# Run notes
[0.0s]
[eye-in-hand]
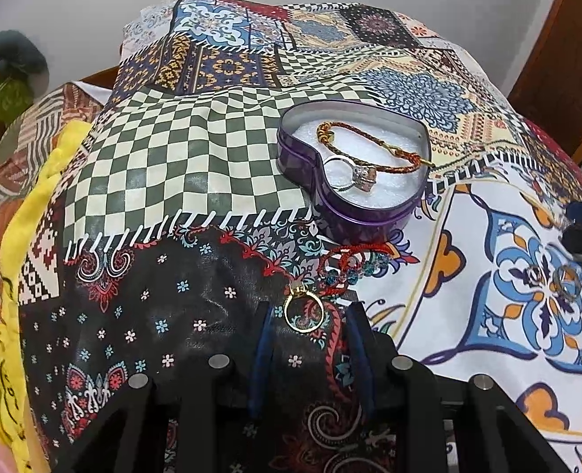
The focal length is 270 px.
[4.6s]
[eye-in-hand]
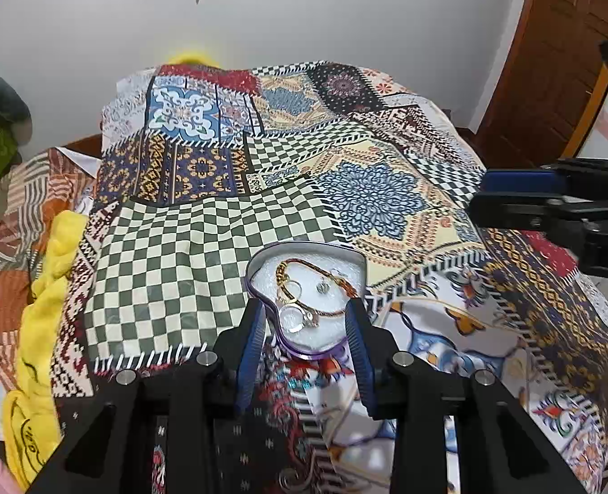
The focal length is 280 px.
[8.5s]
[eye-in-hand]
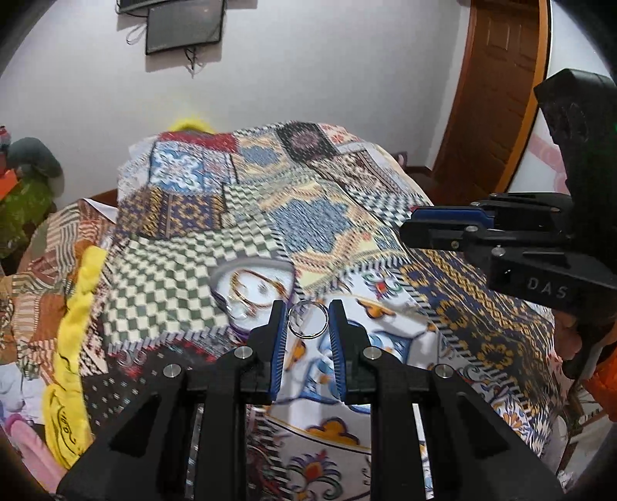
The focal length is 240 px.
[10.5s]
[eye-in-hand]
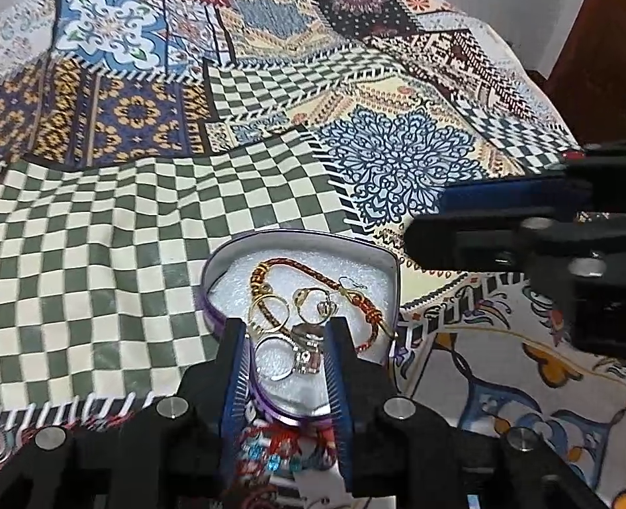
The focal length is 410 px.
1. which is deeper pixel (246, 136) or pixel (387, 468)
pixel (246, 136)
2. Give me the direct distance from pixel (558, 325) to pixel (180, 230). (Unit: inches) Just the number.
8.9
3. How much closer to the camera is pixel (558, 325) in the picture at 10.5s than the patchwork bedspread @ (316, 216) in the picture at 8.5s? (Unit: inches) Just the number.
7.3
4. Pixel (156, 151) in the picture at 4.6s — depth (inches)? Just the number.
12.8
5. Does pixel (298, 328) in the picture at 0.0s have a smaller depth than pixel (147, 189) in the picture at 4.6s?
Yes.
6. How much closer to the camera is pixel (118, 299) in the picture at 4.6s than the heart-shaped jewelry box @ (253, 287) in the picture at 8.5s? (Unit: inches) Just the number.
2.2
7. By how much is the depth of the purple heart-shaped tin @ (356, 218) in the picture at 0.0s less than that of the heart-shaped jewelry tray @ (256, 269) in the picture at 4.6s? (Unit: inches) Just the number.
3.6
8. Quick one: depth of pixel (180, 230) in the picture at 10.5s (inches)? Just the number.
9.2
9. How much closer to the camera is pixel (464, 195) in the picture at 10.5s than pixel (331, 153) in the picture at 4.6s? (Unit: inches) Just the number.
9.1
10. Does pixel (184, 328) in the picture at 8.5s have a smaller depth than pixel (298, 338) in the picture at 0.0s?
No.
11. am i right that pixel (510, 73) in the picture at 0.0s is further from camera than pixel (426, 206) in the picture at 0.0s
Yes.
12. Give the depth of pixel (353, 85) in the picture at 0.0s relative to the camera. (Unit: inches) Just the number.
9.3
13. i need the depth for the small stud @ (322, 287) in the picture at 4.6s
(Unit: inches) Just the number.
8.9
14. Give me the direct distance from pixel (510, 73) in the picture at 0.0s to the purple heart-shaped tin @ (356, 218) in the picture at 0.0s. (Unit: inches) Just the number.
93.2
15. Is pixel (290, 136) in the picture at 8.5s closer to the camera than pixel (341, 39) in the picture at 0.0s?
No.
